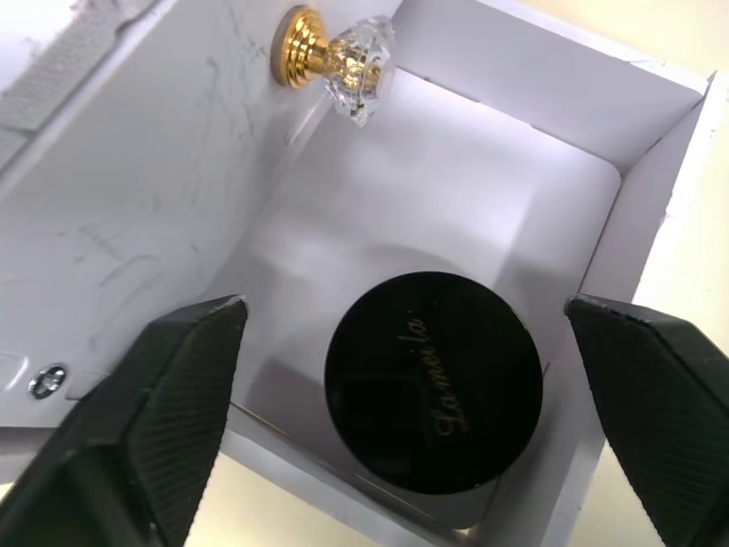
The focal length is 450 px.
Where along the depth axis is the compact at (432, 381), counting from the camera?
8.5 centimetres
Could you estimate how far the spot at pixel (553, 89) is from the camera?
13.7 centimetres
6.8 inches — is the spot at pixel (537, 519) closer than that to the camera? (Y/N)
Y
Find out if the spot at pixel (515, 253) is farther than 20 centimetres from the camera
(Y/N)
N
